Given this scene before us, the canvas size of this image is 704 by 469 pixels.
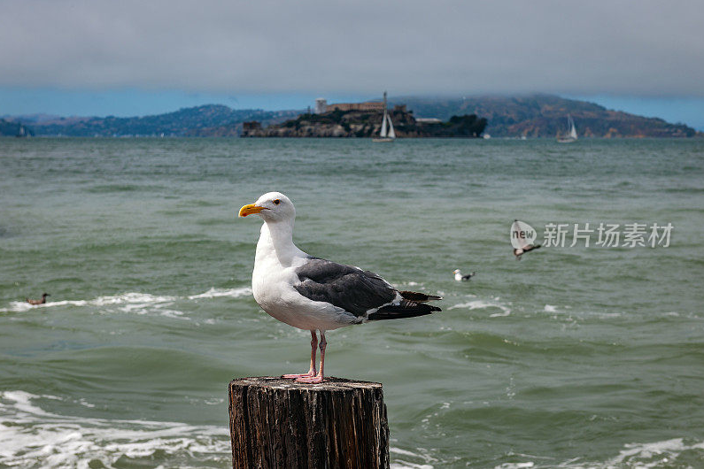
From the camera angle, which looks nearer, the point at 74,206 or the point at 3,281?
the point at 3,281

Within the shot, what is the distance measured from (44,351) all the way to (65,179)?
33.7m

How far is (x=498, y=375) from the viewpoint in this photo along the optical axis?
8818 mm

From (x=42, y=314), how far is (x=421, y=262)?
7.35m

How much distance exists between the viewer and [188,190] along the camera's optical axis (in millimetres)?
33537

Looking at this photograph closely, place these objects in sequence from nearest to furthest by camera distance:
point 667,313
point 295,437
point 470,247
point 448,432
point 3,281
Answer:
point 295,437, point 448,432, point 667,313, point 3,281, point 470,247

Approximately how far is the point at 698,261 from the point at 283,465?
14629 millimetres

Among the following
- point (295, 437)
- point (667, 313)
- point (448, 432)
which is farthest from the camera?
point (667, 313)

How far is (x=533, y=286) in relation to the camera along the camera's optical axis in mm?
13318

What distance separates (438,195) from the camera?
31.2 metres

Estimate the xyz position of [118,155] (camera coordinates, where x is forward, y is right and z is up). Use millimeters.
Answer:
(77895, -24600, 8340)

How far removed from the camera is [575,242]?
59.9 ft

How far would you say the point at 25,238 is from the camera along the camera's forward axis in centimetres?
1857

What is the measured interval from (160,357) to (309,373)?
6.22m

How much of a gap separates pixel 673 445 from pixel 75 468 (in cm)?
533

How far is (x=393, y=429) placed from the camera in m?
7.27

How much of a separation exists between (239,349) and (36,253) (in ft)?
29.2

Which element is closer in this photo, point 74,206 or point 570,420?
point 570,420

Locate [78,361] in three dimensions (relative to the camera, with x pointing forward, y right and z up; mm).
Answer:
(9056, -3348, -1555)

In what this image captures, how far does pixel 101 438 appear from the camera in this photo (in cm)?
677

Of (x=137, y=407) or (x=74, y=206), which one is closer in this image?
(x=137, y=407)

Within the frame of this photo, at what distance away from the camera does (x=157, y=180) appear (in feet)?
134

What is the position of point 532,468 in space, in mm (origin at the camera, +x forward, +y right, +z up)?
(6482, 1583, -2052)
